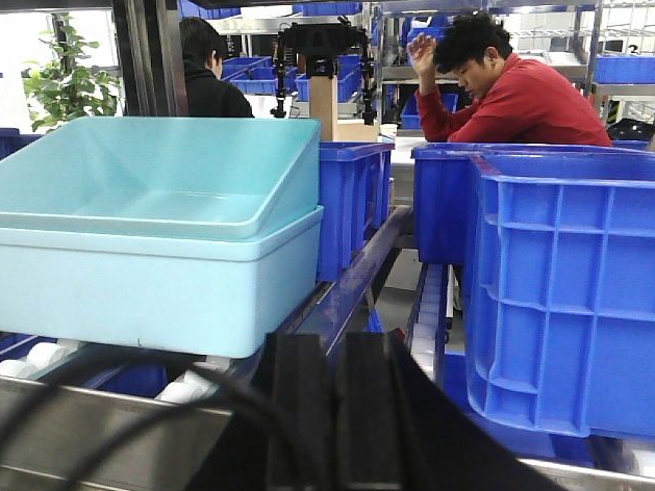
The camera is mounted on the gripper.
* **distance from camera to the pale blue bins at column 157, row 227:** 0.403 m
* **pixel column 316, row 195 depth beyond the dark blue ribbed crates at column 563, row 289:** 0.262 m
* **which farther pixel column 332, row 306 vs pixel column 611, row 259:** Pixel column 332, row 306
